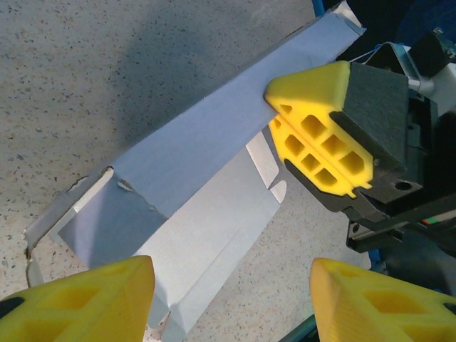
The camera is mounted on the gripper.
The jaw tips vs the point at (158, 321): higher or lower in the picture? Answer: higher
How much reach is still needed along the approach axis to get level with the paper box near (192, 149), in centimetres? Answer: 3.6 centimetres
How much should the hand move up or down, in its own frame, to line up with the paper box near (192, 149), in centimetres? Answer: up by 2.9 centimetres
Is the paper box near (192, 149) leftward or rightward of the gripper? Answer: left
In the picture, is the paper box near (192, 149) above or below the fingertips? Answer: above
